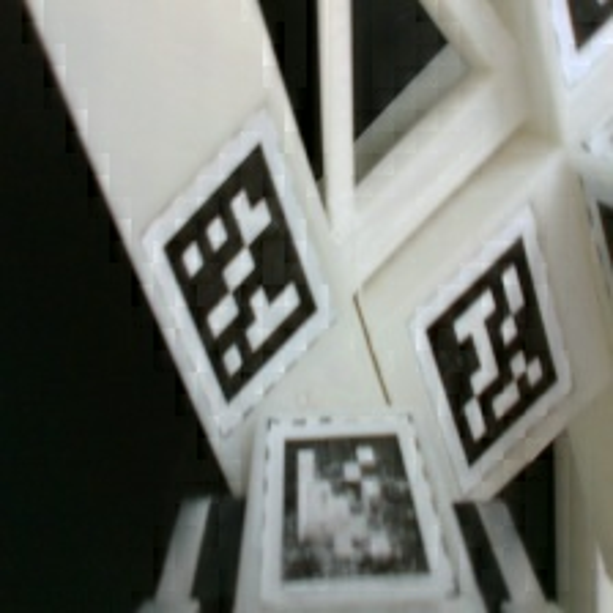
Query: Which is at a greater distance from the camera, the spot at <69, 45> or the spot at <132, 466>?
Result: spot at <132, 466>
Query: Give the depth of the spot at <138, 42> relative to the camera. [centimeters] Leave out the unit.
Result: 6.4
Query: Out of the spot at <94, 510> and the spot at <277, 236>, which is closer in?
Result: spot at <277, 236>
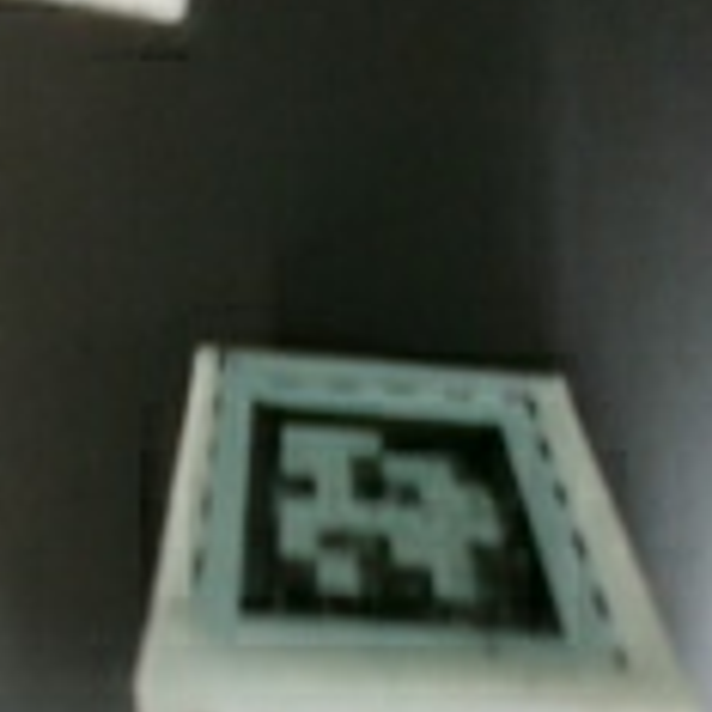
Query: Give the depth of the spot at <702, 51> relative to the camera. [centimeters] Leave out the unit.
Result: 7.7
